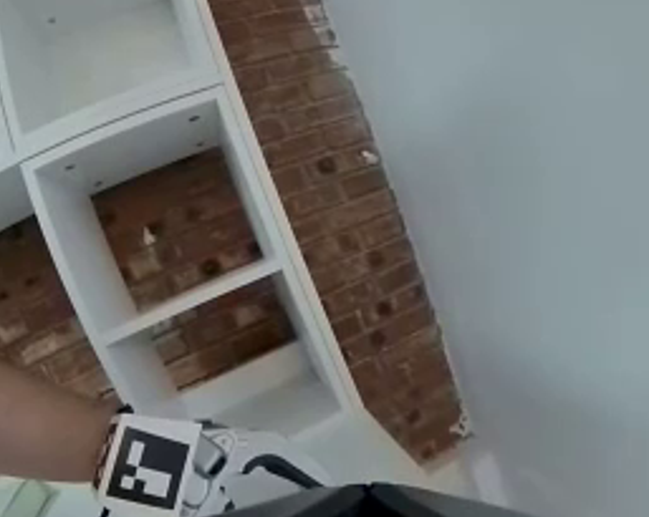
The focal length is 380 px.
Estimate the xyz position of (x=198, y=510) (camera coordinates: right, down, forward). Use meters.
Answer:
(-0.108, 0.200, 0.267)

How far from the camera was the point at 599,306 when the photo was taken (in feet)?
1.388

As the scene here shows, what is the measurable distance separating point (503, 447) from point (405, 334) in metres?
0.381

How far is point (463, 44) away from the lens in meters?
0.496

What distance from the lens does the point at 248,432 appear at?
32.3 centimetres

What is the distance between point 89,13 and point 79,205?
0.387 meters

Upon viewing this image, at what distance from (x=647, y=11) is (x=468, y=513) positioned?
1.398ft

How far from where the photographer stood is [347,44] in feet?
2.686

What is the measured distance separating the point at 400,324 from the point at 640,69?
729 mm

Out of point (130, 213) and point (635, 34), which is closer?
point (635, 34)

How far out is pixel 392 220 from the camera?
900mm

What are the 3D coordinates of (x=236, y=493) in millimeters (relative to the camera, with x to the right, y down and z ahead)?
(-81, 199, 292)

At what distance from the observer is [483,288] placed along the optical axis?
67.6 cm

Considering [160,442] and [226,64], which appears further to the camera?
[226,64]

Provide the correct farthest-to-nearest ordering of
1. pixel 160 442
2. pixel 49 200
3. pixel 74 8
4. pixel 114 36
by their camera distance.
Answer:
pixel 114 36, pixel 74 8, pixel 49 200, pixel 160 442

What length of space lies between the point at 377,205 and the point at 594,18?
62.0 cm

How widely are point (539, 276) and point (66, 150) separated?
0.678m

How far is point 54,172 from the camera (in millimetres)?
486

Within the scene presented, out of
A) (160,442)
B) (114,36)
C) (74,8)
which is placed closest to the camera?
(160,442)

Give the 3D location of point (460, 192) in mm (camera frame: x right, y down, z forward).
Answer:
(235, -119, 640)

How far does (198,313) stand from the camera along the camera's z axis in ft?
2.648

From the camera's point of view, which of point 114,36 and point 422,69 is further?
point 114,36

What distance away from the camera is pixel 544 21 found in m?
0.361
